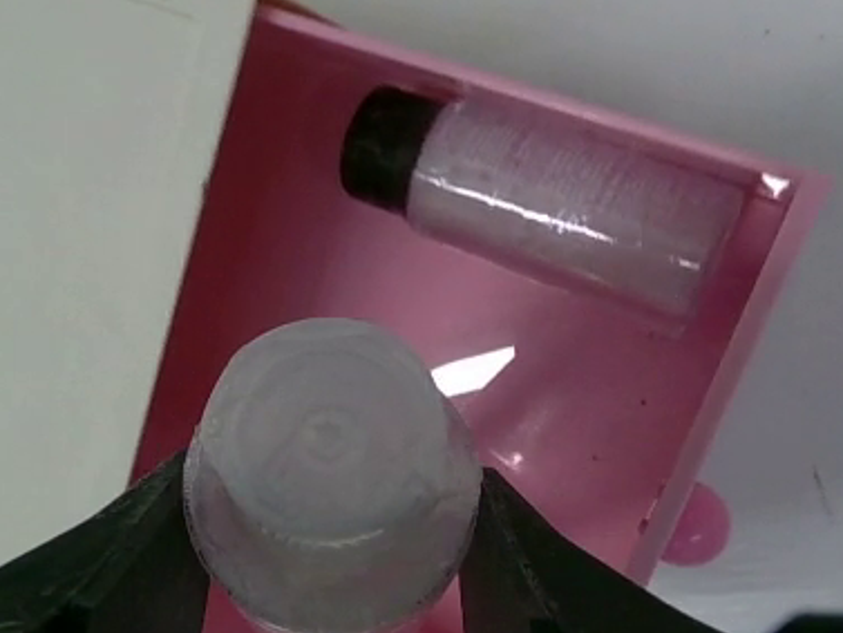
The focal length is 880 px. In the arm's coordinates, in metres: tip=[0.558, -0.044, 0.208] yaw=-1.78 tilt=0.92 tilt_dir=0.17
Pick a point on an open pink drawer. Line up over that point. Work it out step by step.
Open pink drawer: pixel (598, 392)
Going straight down, the gripper lands at: (580, 404)
Gap right in the image ≈ 0.006 m
Gap up in the image ≈ 0.004 m
Image right, in the arm's axes = (cos(yaw), sin(yaw)) = (cos(-1.78), sin(-1.78)) = (-0.208, -0.978)
Image up, in the arm's axes = (-sin(yaw), cos(yaw)) = (0.978, -0.208)
Move = gap right × image right + gap up × image up = 0.006 × (-0.208, -0.978) + 0.004 × (0.978, -0.208) = (0.003, -0.007) m
New position = tip + move = (0.558, -0.044) + (0.003, -0.007) = (0.561, -0.051) m
Distance to move = √(0.003² + (-0.007)²) = 0.008 m
Already lined up (within 0.02 m)? 0.008 < 0.02, so yes
